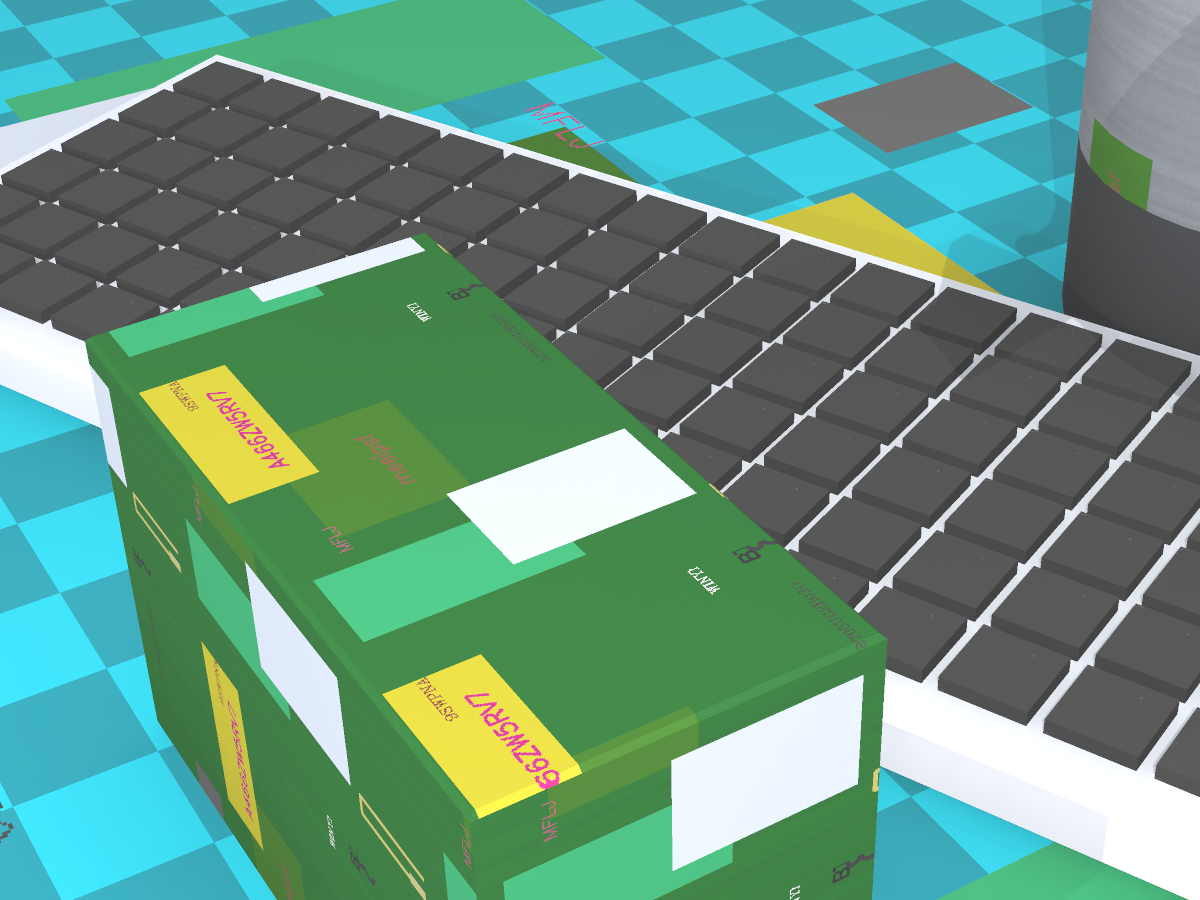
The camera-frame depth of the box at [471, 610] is 281 mm.
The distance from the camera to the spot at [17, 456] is 452 mm.
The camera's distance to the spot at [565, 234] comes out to 486 mm.
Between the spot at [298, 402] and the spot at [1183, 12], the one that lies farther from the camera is the spot at [1183, 12].
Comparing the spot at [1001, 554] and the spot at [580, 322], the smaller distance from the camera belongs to the spot at [1001, 554].
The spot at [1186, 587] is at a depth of 379 mm.
